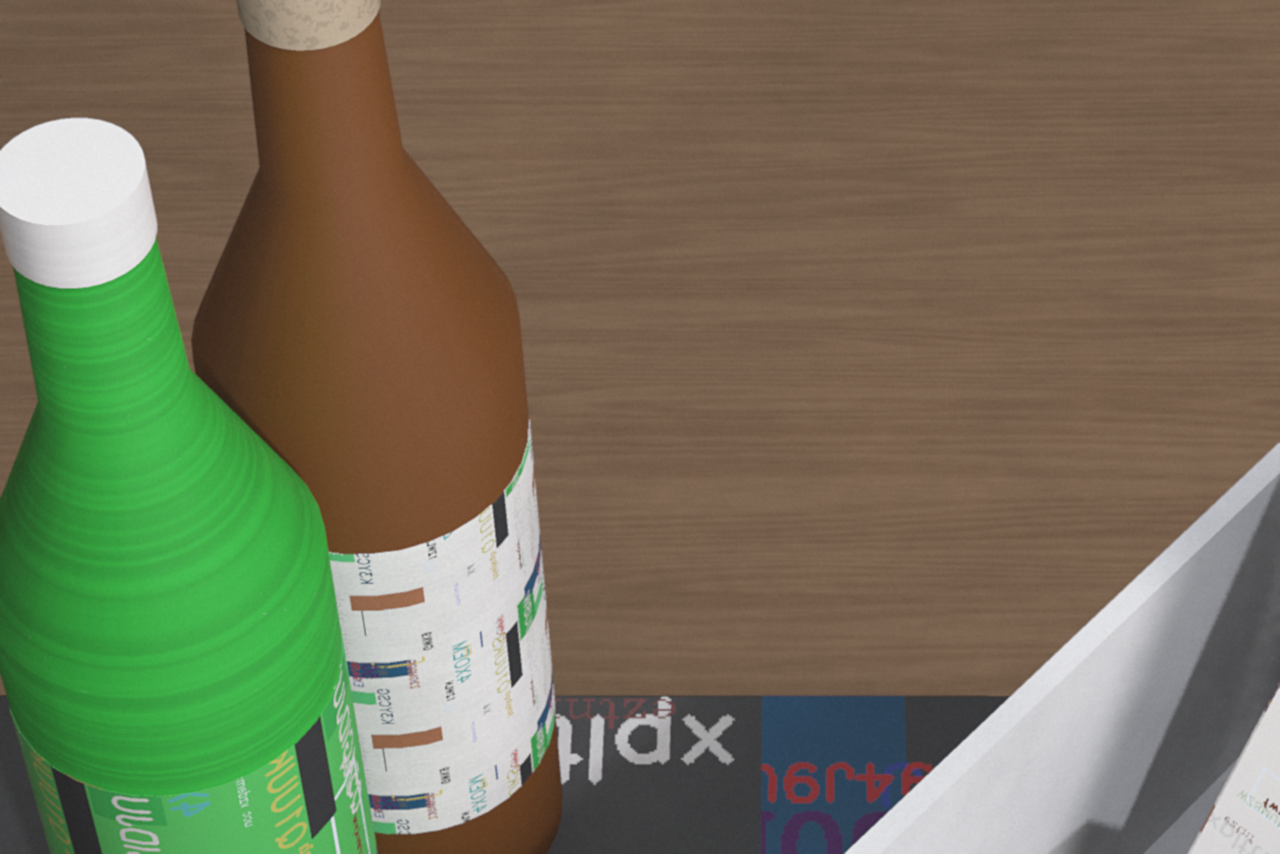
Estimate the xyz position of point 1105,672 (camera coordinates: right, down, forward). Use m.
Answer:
(0.111, 0.059, 0.812)

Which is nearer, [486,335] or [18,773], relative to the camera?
[486,335]

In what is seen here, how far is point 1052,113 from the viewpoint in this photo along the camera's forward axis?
6.825ft

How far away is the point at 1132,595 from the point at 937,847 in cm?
7.8

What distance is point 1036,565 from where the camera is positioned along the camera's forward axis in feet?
6.032

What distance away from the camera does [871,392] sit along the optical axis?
192.9cm

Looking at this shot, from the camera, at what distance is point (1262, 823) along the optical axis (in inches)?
31.26

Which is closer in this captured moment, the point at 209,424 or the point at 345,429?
the point at 209,424

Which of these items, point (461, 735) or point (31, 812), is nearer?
point (461, 735)

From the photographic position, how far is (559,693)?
70.53 inches

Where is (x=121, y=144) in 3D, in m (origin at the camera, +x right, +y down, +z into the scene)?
(-0.101, -0.055, 0.662)

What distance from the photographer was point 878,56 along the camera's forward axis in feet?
6.960

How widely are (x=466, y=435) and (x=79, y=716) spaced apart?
0.362ft

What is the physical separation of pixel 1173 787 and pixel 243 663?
0.285 m

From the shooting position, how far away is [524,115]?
6.879 feet

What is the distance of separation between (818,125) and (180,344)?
4.635 feet

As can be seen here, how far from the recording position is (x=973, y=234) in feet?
6.600
